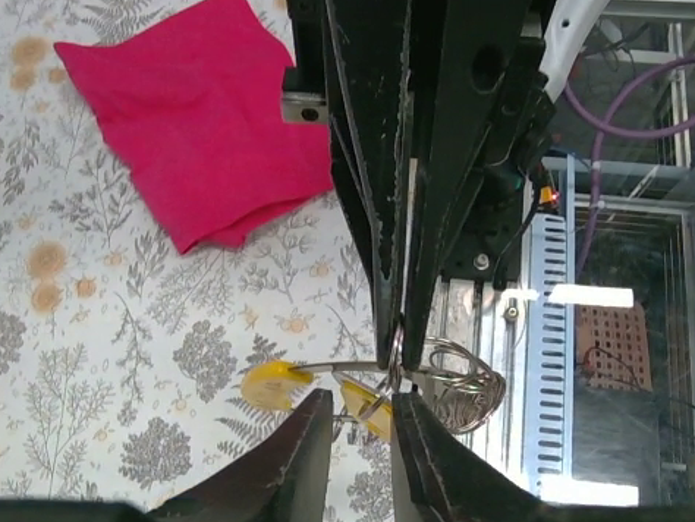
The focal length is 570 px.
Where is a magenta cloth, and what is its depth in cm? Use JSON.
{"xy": [184, 97], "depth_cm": 57.4}
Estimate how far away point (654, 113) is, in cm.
57.5
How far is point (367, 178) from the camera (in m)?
0.143
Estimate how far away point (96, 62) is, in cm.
59.5
